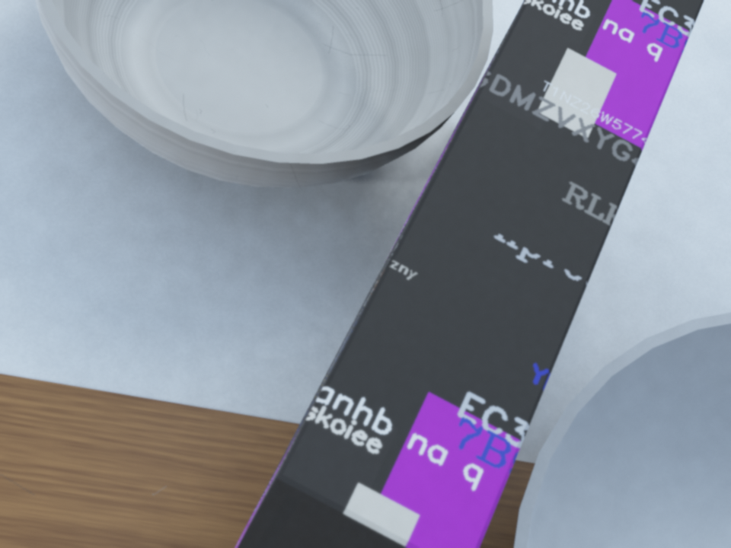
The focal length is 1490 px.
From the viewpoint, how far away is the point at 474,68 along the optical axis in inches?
15.74

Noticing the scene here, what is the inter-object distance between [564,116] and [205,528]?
130 mm

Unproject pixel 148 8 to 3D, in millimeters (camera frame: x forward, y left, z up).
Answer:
(432, 63, 77)

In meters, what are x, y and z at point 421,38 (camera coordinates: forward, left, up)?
(0.434, -0.016, 0.068)

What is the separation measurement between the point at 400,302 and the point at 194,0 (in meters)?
0.177

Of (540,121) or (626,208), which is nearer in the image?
(540,121)

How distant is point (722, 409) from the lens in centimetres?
39.4

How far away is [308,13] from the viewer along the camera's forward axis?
0.447 metres

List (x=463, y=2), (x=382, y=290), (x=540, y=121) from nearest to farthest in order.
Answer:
(x=382, y=290) < (x=540, y=121) < (x=463, y=2)

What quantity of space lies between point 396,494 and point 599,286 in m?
0.173

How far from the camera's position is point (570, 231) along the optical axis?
1.035 feet

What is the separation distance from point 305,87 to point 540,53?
10.9 cm

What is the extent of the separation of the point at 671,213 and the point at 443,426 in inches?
7.57

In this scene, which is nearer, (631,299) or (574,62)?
(574,62)

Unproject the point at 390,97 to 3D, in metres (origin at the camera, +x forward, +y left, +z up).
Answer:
(0.429, -0.007, 0.051)

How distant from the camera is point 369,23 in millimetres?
444

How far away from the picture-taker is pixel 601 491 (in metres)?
0.374

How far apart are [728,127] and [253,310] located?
0.176 m

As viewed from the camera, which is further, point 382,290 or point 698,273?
point 698,273

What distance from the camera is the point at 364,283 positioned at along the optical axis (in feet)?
1.340

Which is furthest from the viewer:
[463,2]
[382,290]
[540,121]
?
[463,2]

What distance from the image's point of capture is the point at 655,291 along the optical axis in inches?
17.10

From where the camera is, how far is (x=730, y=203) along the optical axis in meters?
0.460
